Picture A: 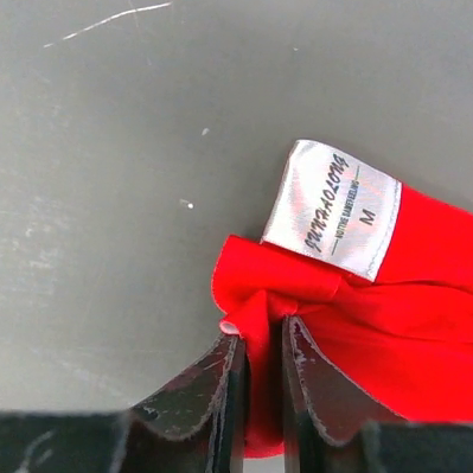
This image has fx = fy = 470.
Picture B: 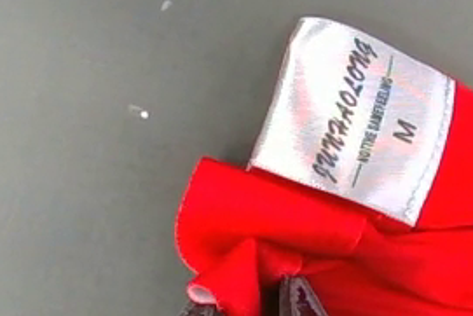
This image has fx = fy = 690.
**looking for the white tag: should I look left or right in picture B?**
right

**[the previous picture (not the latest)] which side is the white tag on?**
right

